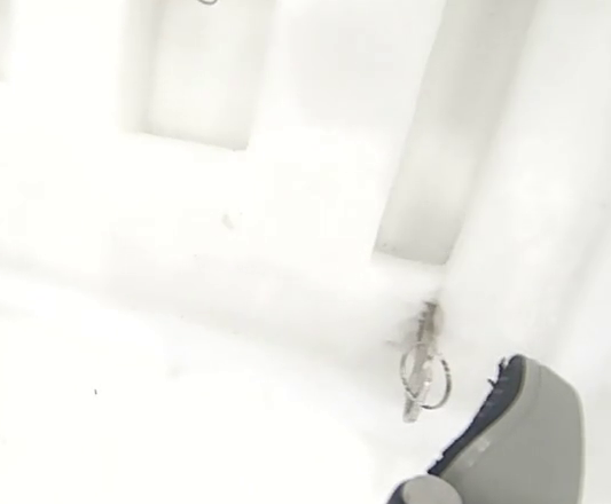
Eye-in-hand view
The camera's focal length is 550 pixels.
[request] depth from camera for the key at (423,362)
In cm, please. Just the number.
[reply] 18.8
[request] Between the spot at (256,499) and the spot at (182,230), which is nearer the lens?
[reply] spot at (182,230)
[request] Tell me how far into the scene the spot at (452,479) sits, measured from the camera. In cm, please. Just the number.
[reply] 8.8
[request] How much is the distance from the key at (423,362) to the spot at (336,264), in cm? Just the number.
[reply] 4.3
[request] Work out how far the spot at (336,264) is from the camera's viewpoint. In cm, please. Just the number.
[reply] 18.9
